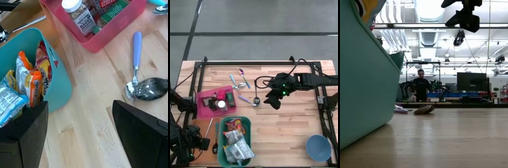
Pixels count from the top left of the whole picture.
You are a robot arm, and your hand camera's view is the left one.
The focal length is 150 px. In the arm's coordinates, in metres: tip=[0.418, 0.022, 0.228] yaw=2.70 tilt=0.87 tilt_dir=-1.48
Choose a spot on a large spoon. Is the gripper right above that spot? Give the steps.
Large spoon: pixel (154, 87)
Where the gripper would land: (135, 129)
Gap right in the picture ~ 0.045 m
Gap up in the picture ~ 0.075 m
Picture right, in the arm's axes = (cos(yaw), sin(yaw)) = (cos(2.70), sin(2.70)) = (-0.904, 0.427)
Picture up, in the arm's axes = (-sin(yaw), cos(yaw)) = (-0.427, -0.904)
Move = gap right * picture right + gap up * picture up = 0.045 * (-0.904, 0.427) + 0.075 * (-0.427, -0.904) = (-0.073, -0.049) m
New position = tip + move = (0.418, 0.022) + (-0.073, -0.049) = (0.345, -0.027) m
Length of the move = sqrt((-0.073)**2 + (-0.049)**2) = 0.088 m
Lined up (within 0.02 m)? 0.088 >= 0.02, so no
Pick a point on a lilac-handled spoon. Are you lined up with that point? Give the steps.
Lilac-handled spoon: pixel (135, 60)
Where the gripper would land: (135, 129)
Gap right in the picture ~ 0.021 m
Gap up in the picture ~ 0.141 m
Picture right, in the arm's axes = (cos(yaw), sin(yaw)) = (cos(2.70), sin(2.70)) = (-0.904, 0.427)
Picture up, in the arm's axes = (-sin(yaw), cos(yaw)) = (-0.427, -0.904)
Move = gap right * picture right + gap up * picture up = 0.021 * (-0.904, 0.427) + 0.141 * (-0.427, -0.904) = (-0.079, -0.118) m
New position = tip + move = (0.418, 0.022) + (-0.079, -0.118) = (0.339, -0.096) m
Length of the move = sqrt((-0.079)**2 + (-0.118)**2) = 0.142 m
Lined up (within 0.02 m)? 0.142 >= 0.02, so no
